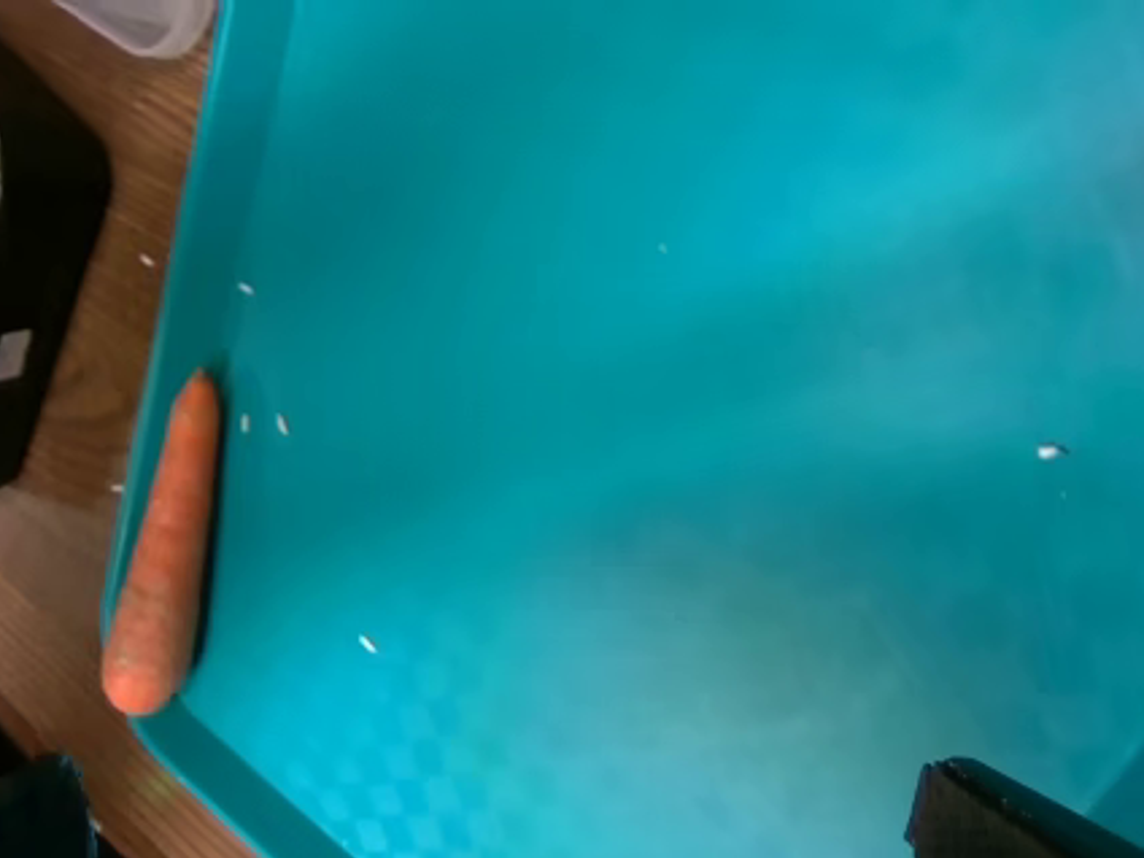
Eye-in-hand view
Would the centre of the photo get closer to the carrot if the carrot were nudged slightly leftward? no
To fix the centring error on the carrot, should the camera be rotated right or left? left
